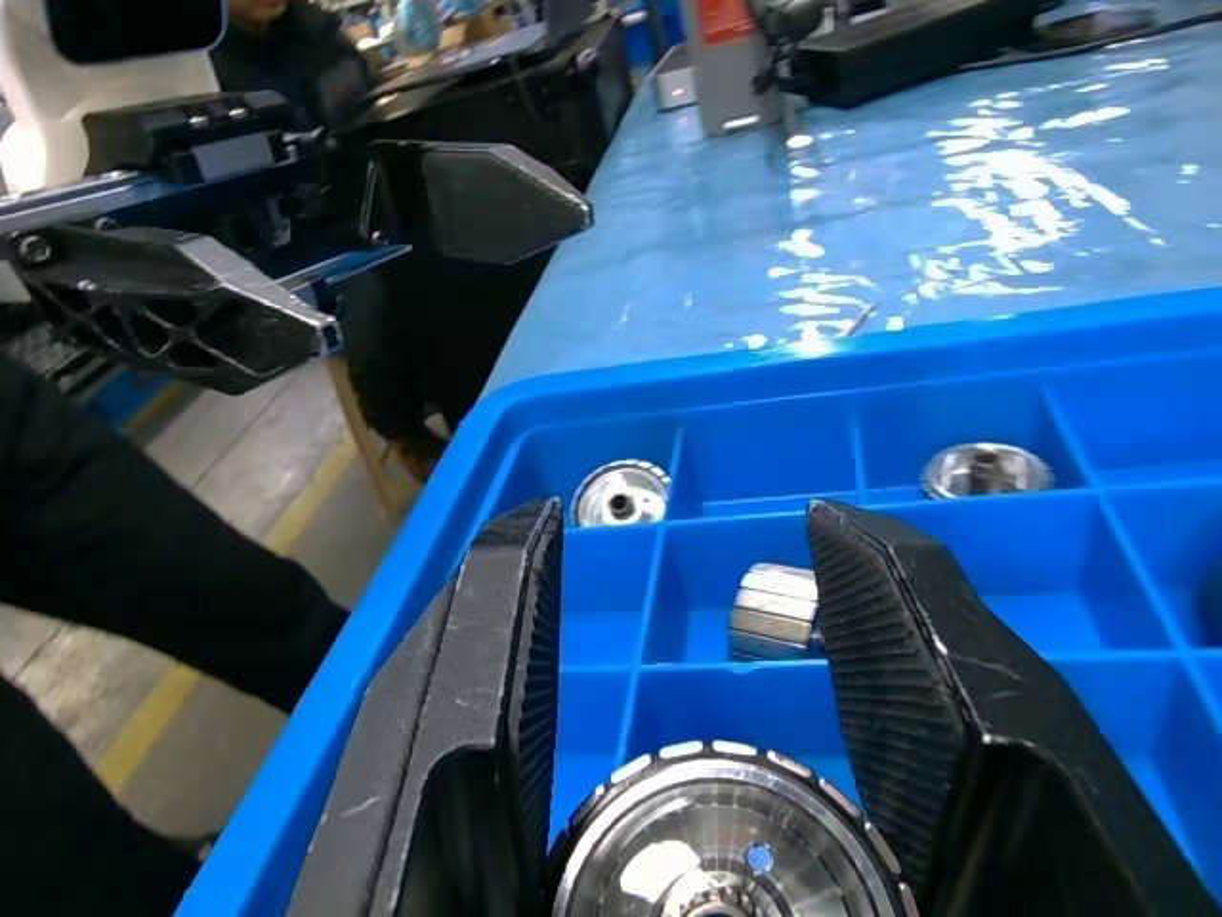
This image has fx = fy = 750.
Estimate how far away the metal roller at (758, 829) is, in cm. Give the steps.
Actual span ≈ 2.8 cm
Opposite edges: (571, 829), (875, 829)
Span in pixels = 875 - 571 = 304 px
Distance = focal length * actual span / span in pixels = 750 * 2.8 / 304 = 6.9 cm
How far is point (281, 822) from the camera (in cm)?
14.6
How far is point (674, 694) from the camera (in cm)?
17.0
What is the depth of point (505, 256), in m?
0.177
